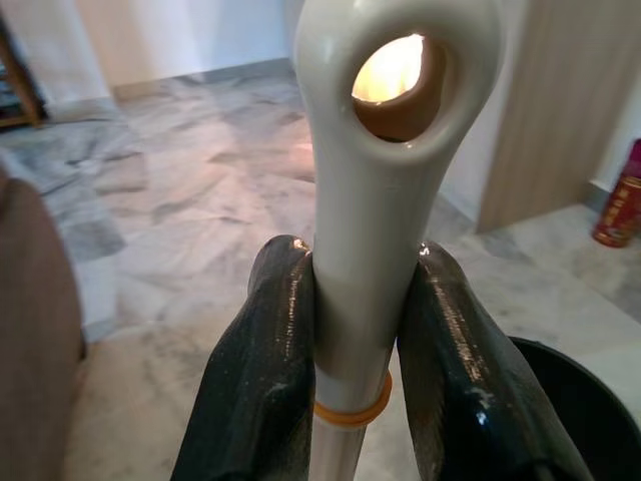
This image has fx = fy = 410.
### At which pixel can you see the cream broom handle, and how far away, in centimeters? Write "n/a" for anything that's not in the picture.
<373, 200>, 6.3 cm

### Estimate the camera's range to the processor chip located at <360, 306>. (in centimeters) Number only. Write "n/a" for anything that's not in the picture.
n/a

